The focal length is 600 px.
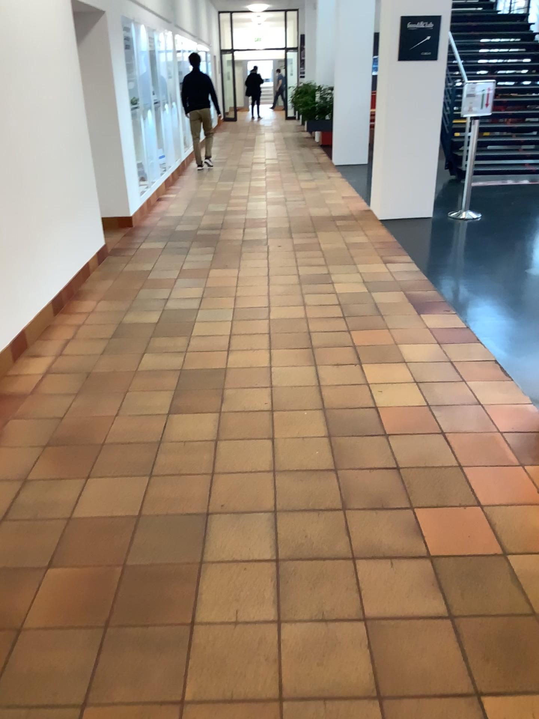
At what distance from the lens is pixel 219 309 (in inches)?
164

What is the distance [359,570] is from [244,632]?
0.43 m

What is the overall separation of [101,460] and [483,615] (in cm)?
158

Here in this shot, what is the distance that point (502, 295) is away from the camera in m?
4.24

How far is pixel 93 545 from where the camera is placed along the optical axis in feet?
6.77

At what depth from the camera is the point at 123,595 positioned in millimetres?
1852

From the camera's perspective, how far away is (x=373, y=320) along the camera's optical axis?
3.92 m

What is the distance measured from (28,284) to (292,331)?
65.3 inches

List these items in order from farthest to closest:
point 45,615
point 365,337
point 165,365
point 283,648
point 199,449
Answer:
point 365,337, point 165,365, point 199,449, point 45,615, point 283,648

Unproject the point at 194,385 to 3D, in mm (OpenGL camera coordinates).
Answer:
(-393, -174, -3139)

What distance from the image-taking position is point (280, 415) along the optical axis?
2.84 metres

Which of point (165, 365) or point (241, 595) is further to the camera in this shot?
point (165, 365)

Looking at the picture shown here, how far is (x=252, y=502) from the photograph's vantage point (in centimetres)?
226

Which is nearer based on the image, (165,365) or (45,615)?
(45,615)

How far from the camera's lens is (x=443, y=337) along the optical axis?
366cm

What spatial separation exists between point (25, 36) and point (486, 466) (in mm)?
3608

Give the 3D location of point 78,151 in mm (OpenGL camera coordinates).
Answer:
(-1551, 1634, -4879)

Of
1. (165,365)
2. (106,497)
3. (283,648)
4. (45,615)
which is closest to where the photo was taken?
(283,648)

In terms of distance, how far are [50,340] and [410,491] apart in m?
2.44

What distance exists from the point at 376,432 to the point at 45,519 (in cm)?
142

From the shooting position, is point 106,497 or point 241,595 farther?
point 106,497

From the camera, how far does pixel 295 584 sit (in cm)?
187

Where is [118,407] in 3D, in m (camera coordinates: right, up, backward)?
(-0.74, -0.27, -2.94)
